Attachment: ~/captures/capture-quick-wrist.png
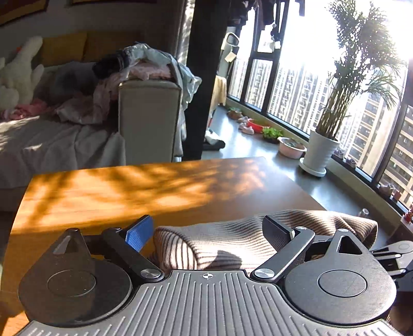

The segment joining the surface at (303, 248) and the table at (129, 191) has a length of thirty centimetres.
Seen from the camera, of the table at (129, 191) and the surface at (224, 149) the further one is the surface at (224, 149).
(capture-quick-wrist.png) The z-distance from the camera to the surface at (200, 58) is one hundred ten centimetres.
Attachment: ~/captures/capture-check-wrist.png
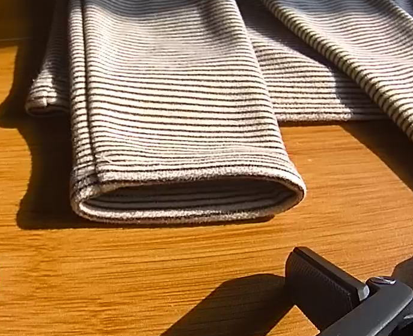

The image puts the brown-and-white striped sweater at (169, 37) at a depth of twenty-six centimetres.
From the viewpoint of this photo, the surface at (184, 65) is twenty-three centimetres away.
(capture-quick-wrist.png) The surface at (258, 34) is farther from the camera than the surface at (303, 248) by two hundred fifty-four centimetres.
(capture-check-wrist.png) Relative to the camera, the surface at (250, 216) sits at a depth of eighteen centimetres.
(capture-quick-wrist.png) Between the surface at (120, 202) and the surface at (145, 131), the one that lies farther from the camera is the surface at (145, 131).
